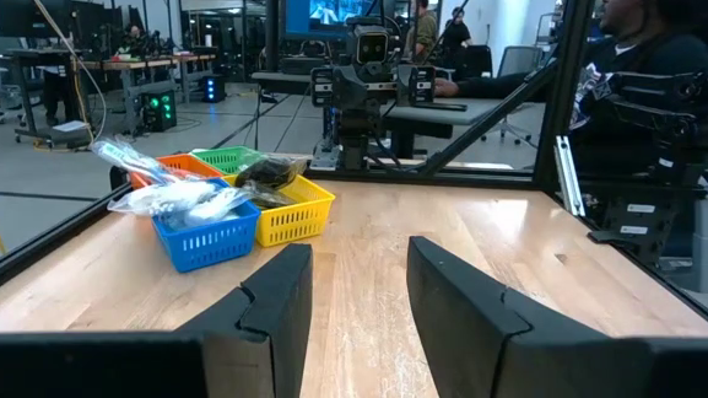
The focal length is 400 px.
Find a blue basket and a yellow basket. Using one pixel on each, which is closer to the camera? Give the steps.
Blue basket: pixel (204, 245), depth ~ 45.1 cm
Yellow basket: pixel (297, 221), depth ~ 52.4 cm
Comparison: 45.1 < 52.4
Answer: blue basket
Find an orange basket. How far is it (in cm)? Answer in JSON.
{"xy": [183, 162], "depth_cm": 69.5}
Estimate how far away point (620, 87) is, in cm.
75.9
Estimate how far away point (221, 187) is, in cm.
52.3
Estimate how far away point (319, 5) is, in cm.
140.3
